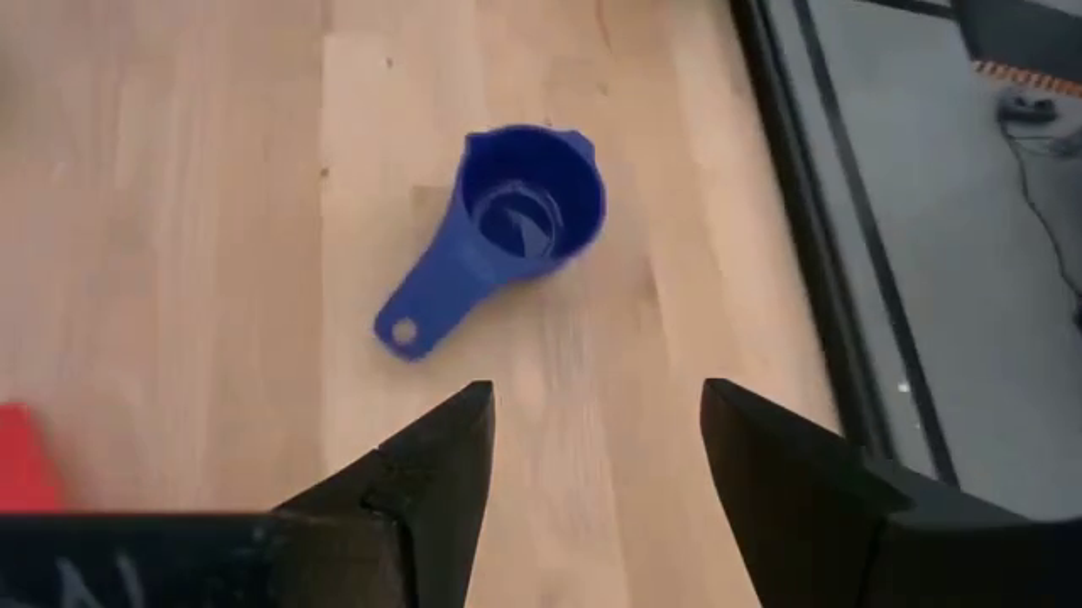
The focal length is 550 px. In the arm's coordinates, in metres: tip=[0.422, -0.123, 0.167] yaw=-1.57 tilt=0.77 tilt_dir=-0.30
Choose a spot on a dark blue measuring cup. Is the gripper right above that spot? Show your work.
Dark blue measuring cup: at (524, 217)
Spot straight below the gripper: (466, 472)
Offset right in the image ≈ 0.023 m
Offset up in the image ≈ 0.135 m
Image right, in the arm's axes = (cos(yaw), sin(yaw)) = (cos(-1.57), sin(-1.57)) = (0.001, -1.000)
Image up, in the arm's axes = (-sin(yaw), cos(yaw)) = (1.000, 0.001)
Move = offset right × image right + offset up × image up = 0.023 × (0.001, -1.000) + 0.135 × (1.000, 0.001) = (0.135, -0.023) m
New position = tip + move = (0.422, -0.123) + (0.135, -0.023) = (0.557, -0.146) m
Distance to move = √(0.135² + (-0.023)²) = 0.137 m
Lined up (within 0.02 m)? 0.137 ≥ 0.02, so no
